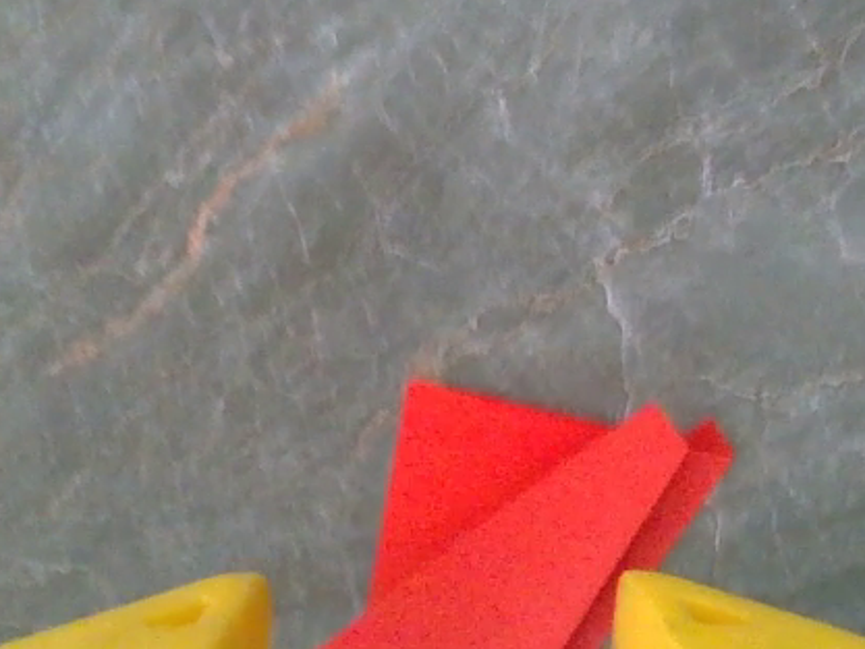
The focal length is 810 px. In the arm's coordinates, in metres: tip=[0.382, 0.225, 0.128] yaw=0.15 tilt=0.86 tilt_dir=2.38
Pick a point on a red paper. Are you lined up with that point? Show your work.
Red paper: pixel (519, 504)
Where the gripper would land if lowered vertically: (726, 537)
Gap right in the image ≈ -0.048 m
Gap up in the image ≈ 0.006 m
Image right, in the arm's axes = (cos(yaw), sin(yaw)) = (cos(0.15), sin(0.15)) = (0.989, 0.149)
Image up, in the arm's axes = (-sin(yaw), cos(yaw)) = (-0.149, 0.989)
Move = gap right × image right + gap up × image up = -0.048 × (0.989, 0.149) + 0.006 × (-0.149, 0.989) = (-0.048, -0.001) m
New position = tip + move = (0.382, 0.225) + (-0.048, -0.001) = (0.334, 0.224) m
Distance to move = √((-0.048)² + (-0.001)²) = 0.048 m
Lined up (within 0.02 m)? 0.048 ≥ 0.02, so no
